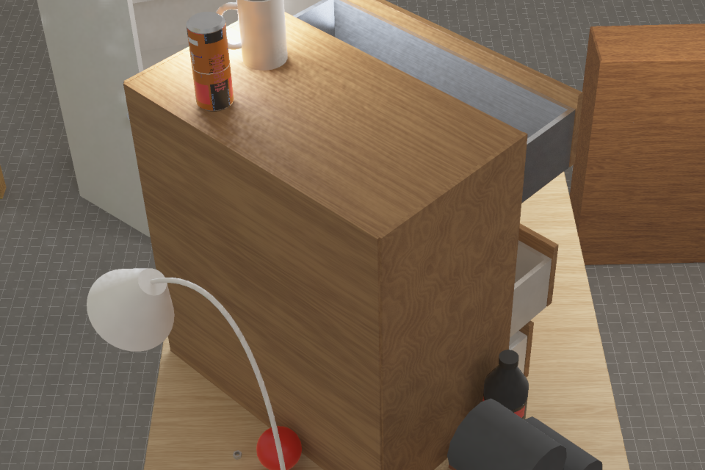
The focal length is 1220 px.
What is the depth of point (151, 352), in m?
3.015
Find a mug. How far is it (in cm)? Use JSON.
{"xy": [260, 32], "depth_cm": 174.2}
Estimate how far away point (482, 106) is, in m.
1.874
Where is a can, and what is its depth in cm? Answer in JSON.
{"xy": [210, 61], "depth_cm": 164.9}
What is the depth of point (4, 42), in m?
4.117
